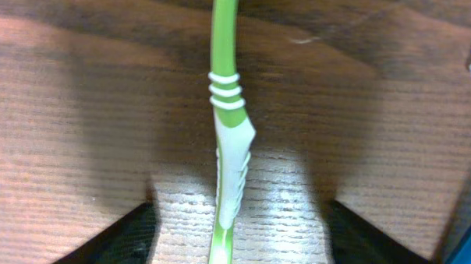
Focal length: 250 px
Query: What move in the plane at right angles to the fingers makes the tool tip face the toothbrush head-on?
Result: The move is 0.001 m right and 0.038 m up.
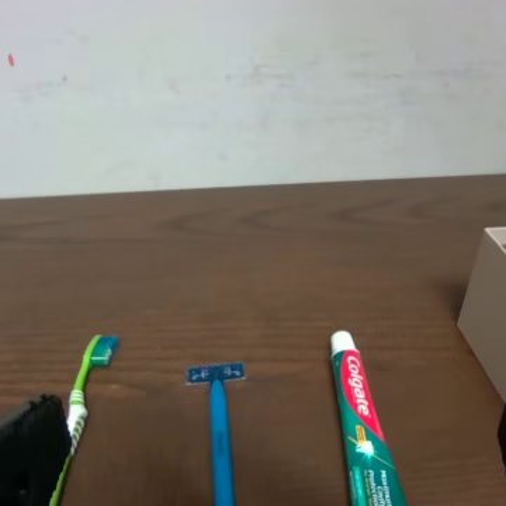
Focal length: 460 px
Query: What move in the plane at right angles to the fingers makes the tool tip face the red-and-teal toothpaste tube head-on?
Result: The move is 0.056 m right and 0.148 m down.
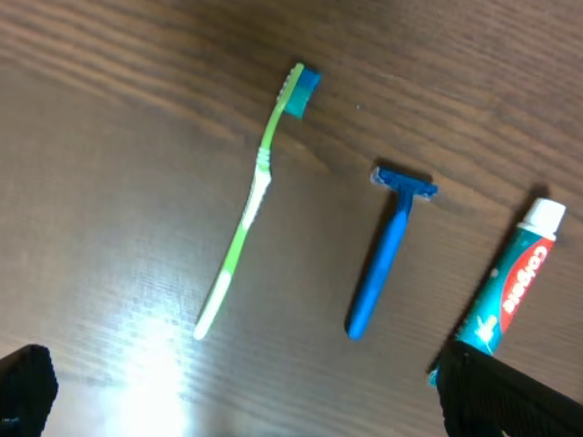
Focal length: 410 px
Query: What move in the plane at right angles to the fingers makes the tool tip face the toothbrush at (301, 83) head-on?
Result: The move is 0.041 m right and 0.038 m up.
